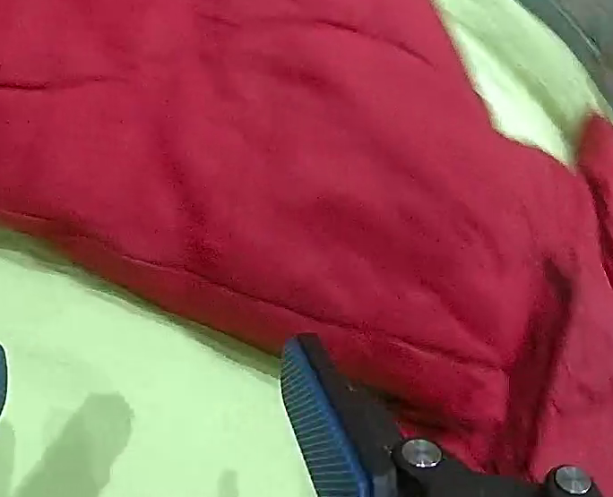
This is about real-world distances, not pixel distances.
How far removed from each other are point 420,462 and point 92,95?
0.132 m

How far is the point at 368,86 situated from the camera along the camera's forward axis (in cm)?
18.5

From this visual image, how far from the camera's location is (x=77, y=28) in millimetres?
152

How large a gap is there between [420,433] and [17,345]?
0.499ft

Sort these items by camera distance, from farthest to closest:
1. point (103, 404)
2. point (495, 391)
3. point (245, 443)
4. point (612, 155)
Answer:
1. point (612, 155)
2. point (495, 391)
3. point (245, 443)
4. point (103, 404)

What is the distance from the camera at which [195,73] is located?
0.547 ft

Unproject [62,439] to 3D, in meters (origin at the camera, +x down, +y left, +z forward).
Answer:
(0.056, 0.066, 0.141)

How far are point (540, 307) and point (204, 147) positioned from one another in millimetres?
176

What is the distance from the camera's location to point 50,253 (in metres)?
0.159

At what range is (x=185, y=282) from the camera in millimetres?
167

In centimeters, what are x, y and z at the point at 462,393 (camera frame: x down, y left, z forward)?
(5.5, -6.2, 20.2)

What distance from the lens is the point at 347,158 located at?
7.04 inches

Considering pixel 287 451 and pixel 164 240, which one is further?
pixel 287 451

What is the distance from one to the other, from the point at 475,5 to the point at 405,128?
27.6cm

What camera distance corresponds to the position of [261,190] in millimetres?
169

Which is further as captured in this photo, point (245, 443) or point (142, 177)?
point (245, 443)

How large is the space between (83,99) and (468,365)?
0.531ft

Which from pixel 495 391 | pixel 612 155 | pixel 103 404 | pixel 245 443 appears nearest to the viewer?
pixel 103 404

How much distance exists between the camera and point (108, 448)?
149 millimetres

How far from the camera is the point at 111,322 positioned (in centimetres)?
16.4

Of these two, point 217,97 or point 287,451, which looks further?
point 287,451

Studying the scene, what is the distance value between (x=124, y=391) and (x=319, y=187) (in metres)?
0.087

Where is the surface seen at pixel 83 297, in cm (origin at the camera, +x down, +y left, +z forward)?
(1.6, 6.8, 16.1)
